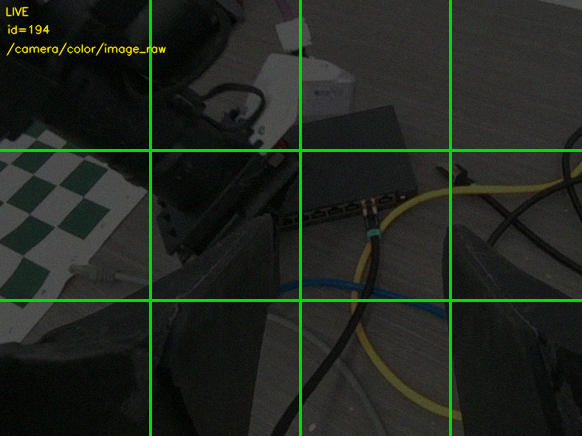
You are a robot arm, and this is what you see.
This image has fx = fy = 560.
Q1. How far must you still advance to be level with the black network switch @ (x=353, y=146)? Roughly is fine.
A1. 25 cm.

